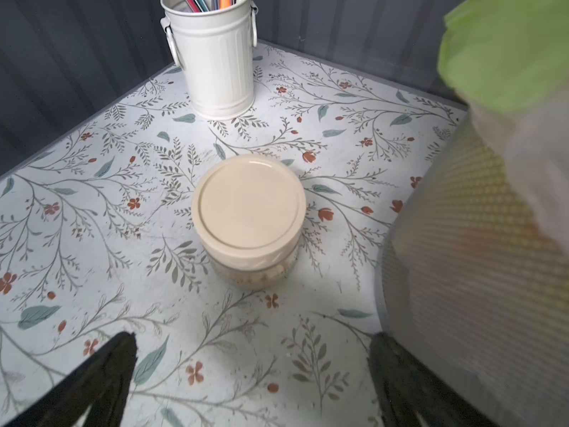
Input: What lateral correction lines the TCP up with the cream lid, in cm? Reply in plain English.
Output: 0.5 cm left.
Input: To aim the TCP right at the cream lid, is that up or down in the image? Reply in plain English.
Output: Up, in the camera frame.
